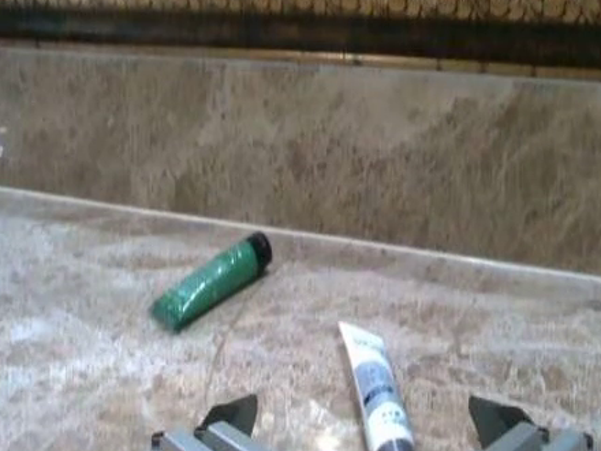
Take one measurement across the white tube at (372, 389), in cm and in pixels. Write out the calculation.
Actual size ≈ 2.2 cm
Edges: (356, 393), (396, 384)
Size in the image = sqrt((396 - 356)^2 + (393 - 384)^2) = 41 px
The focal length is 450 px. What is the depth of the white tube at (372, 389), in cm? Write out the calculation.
Depth = focal length * actual size / size in the image = 450 * 2.2 / 41 = 24.1 cm
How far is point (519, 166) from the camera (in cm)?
36.8
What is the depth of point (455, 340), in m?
0.309
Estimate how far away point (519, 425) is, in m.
0.157
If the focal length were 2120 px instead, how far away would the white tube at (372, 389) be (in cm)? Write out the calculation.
Depth = focal length * actual size / size in the image = 2120 * 2.2 / 41 = 113.8 cm
